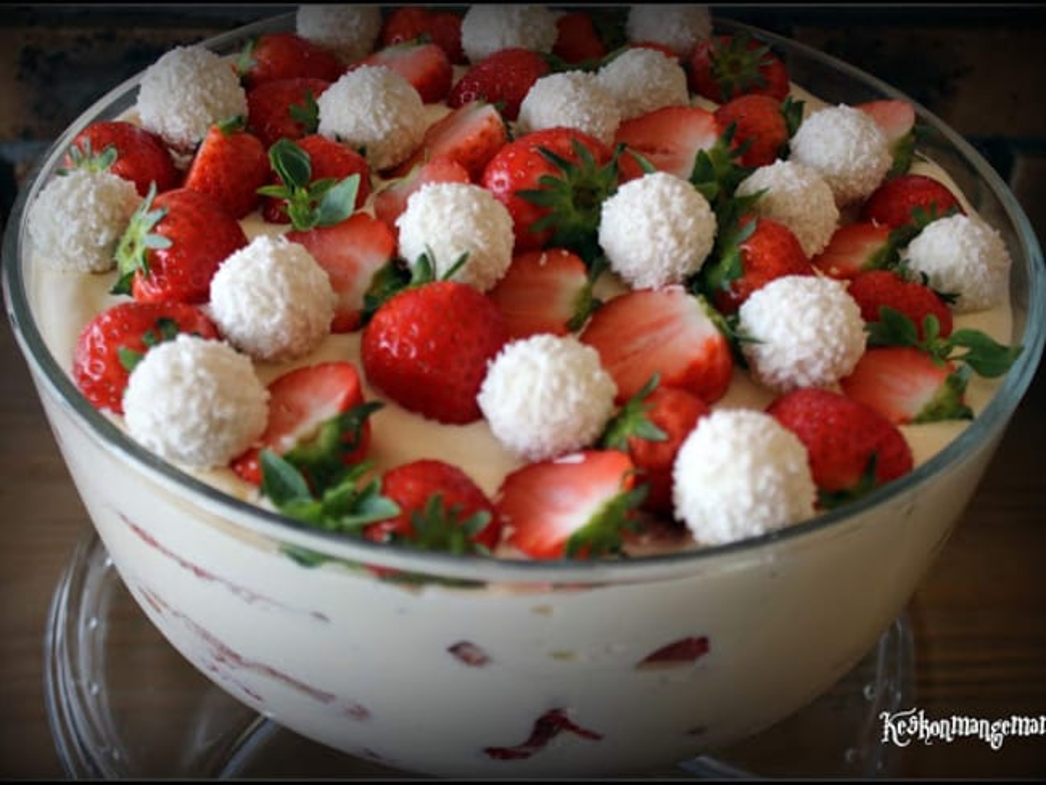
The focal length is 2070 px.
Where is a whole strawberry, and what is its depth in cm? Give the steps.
Pixel: (433, 348)
Edges: (399, 404), (470, 287)
Apparent size = √((470 - 399)² + (404 - 287)²) = 137 px
True size ≈ 2.9 cm
Distance from the camera = focal length × true size / apparent size = 2070 × 2.9 / 137 = 43.8 cm
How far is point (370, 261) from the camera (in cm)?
46.5
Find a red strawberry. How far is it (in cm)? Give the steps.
Pixel: (662, 343)
Edges: (589, 320), (733, 365)
Apparent size = √((733 - 589)² + (365 - 320)²) = 151 px
True size ≈ 3.2 cm
Distance from the camera = focal length × true size / apparent size = 2070 × 3.2 / 151 = 43.9 cm
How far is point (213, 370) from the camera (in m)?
0.418
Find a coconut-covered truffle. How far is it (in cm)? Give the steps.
Pixel: (195, 402)
Edges: (127, 388), (267, 417)
Apparent size = √((267 - 127)² + (417 - 388)²) = 143 px
True size ≈ 2.9 cm
Distance from the camera = focal length × true size / apparent size = 2070 × 2.9 / 143 = 42.0 cm
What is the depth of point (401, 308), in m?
0.437
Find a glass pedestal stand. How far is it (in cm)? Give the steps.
Pixel: (224, 735)
Edges: (50, 690), (893, 748)
Apparent size = √((893 - 50)² + (748 - 690)²) = 845 px
True size ≈ 21.4 cm
Distance from the camera = focal length × true size / apparent size = 2070 × 21.4 / 845 = 52.4 cm
